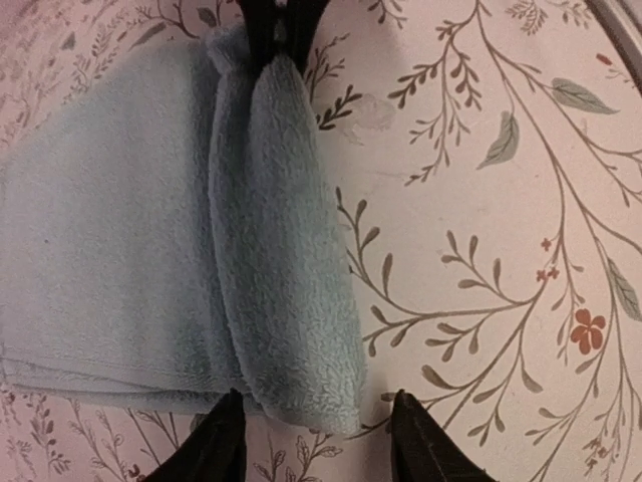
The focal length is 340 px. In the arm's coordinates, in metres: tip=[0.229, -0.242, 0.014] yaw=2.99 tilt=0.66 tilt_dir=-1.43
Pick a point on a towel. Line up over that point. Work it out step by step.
Towel: pixel (279, 246)
Where the gripper would land: (319, 409)
Error right in the image ≈ -0.013 m
Error up in the image ≈ 0.051 m
Image right, in the arm's axes = (cos(yaw), sin(yaw)) = (cos(2.99), sin(2.99)) = (-0.989, 0.151)
Image up, in the arm's axes = (-sin(yaw), cos(yaw)) = (-0.151, -0.989)
Move = error right × image right + error up × image up = -0.013 × (-0.989, 0.151) + 0.051 × (-0.151, -0.989) = (0.005, -0.052) m
Goal = tip + move = (0.229, -0.242) + (0.005, -0.052) = (0.234, -0.294) m
Distance to move = √(0.005² + (-0.052)²) = 0.052 m
Lined up already (within 0.02 m)? 0.052 ≥ 0.02, so no
